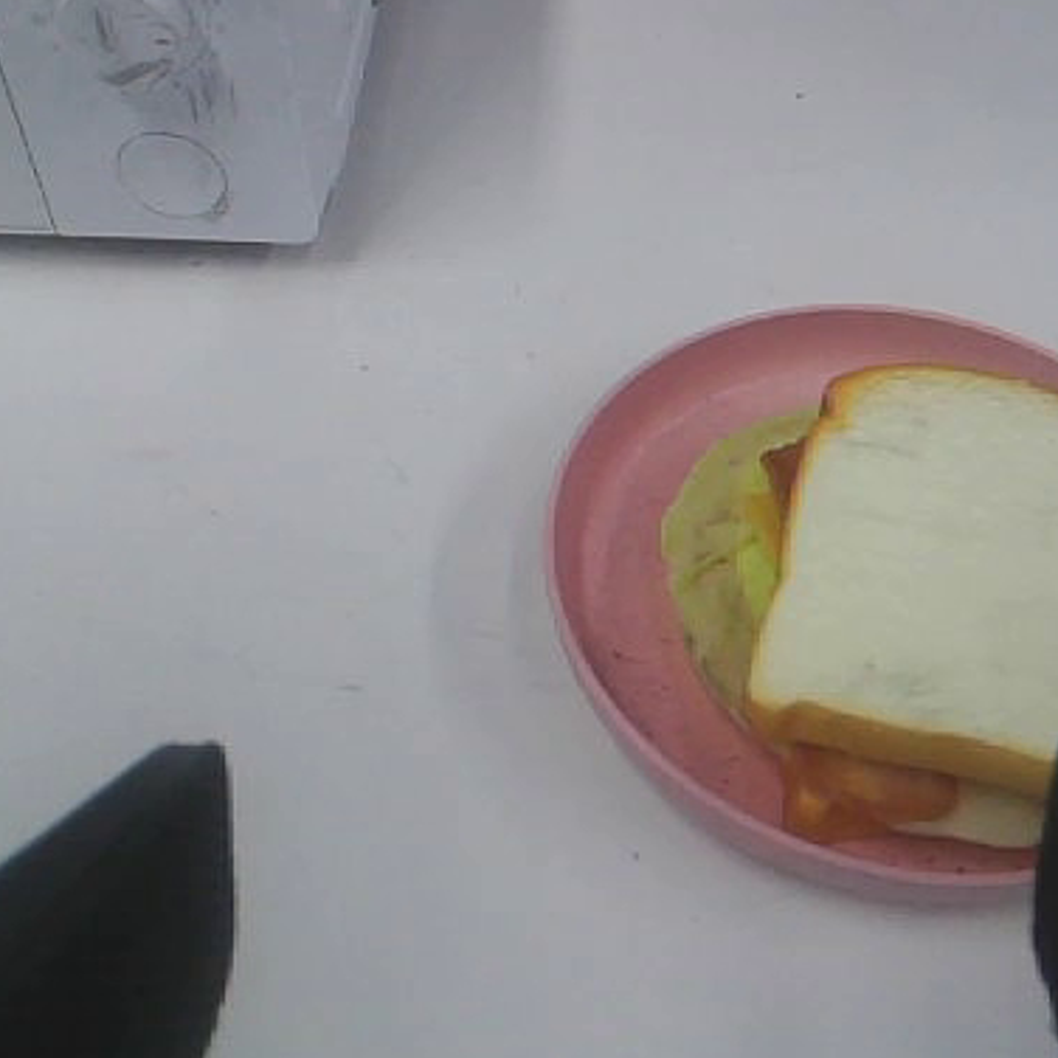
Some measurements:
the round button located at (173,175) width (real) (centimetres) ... 3.6
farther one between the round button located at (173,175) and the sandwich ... round button
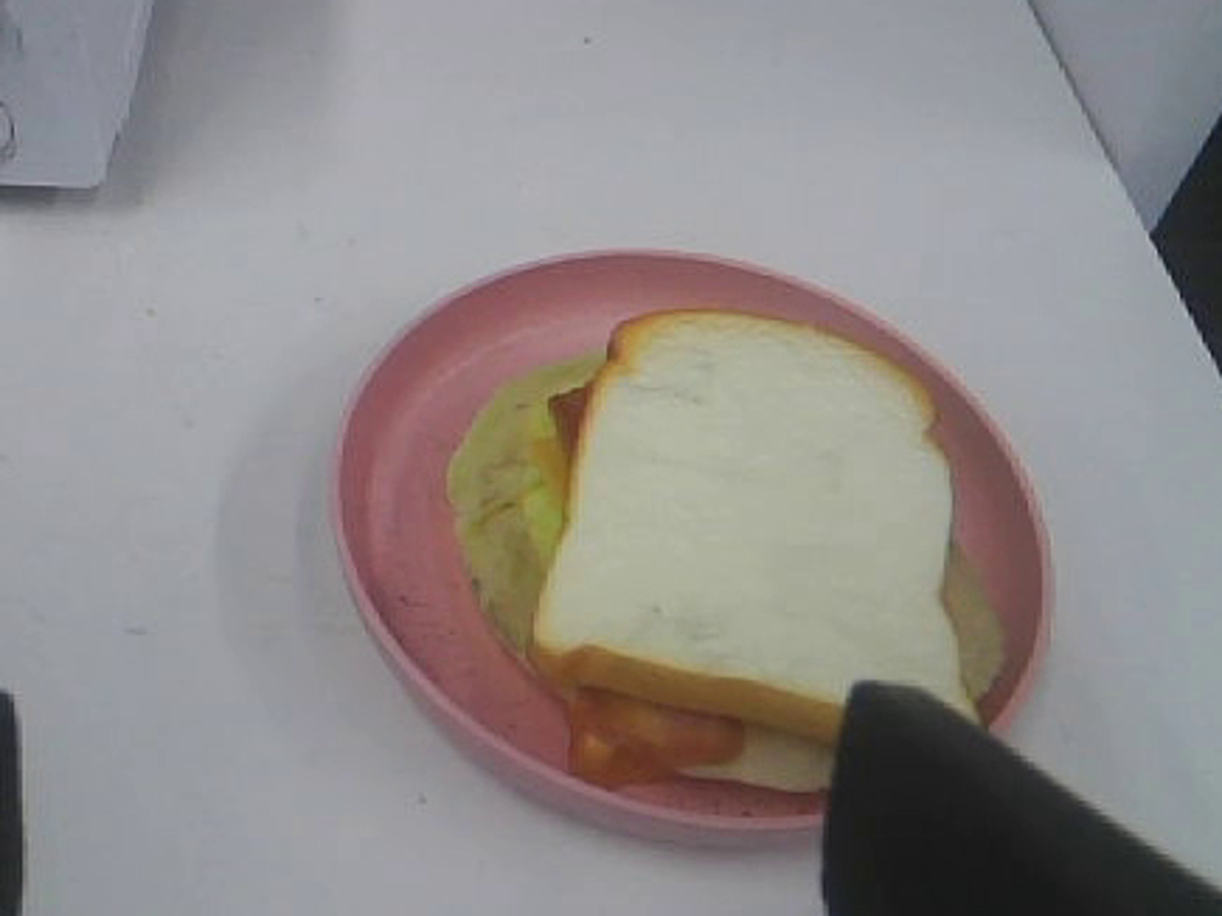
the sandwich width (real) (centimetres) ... 13.4
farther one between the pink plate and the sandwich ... pink plate
